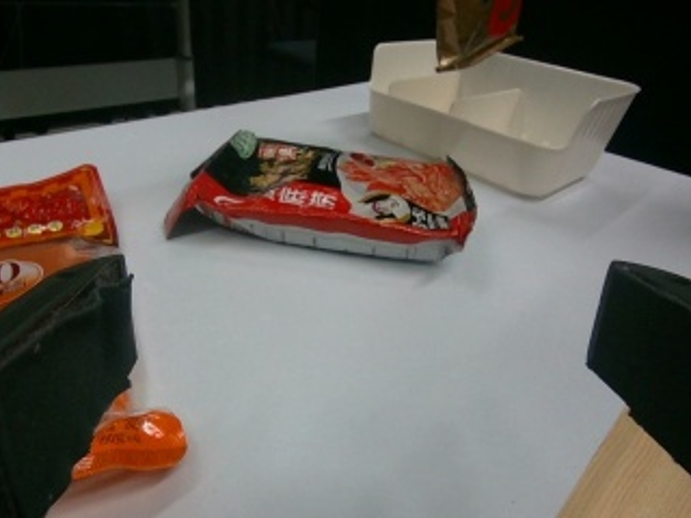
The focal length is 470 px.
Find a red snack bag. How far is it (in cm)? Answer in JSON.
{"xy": [316, 197], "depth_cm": 32.2}
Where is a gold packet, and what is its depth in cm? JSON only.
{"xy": [478, 22], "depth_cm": 34.2}
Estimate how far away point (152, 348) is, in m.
0.24
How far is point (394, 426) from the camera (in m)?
0.21
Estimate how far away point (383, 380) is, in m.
0.23
